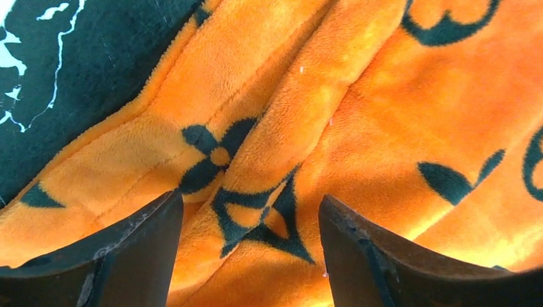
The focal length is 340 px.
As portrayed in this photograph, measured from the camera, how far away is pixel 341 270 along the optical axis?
10.8 centimetres

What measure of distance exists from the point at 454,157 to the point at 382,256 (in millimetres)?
99

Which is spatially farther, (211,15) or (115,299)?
(211,15)

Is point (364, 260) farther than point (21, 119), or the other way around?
point (21, 119)

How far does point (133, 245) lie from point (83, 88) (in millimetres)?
80

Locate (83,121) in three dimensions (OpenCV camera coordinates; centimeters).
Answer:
(-8.1, -1.4, 13.9)

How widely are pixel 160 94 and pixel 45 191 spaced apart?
0.214ft

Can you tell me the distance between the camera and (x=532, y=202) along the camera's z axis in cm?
20.6

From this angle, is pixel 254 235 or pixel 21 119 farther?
pixel 254 235

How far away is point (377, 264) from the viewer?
0.257 ft

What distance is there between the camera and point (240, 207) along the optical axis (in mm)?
153

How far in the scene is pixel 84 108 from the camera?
13.7 cm

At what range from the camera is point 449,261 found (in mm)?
74

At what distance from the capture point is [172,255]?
0.130m

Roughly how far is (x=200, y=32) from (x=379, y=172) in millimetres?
99

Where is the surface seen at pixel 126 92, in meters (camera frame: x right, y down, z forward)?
(-0.062, -0.026, 0.138)

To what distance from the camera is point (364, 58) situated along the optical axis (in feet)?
0.462

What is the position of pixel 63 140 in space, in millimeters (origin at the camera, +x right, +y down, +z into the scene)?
(-91, -6, 141)

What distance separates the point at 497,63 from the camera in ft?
0.519

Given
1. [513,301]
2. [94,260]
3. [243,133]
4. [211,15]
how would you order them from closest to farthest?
[513,301]
[94,260]
[211,15]
[243,133]

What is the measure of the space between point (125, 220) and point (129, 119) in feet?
0.170

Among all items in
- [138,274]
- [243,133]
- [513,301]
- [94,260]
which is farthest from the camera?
[243,133]

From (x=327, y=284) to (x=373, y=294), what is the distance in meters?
0.083
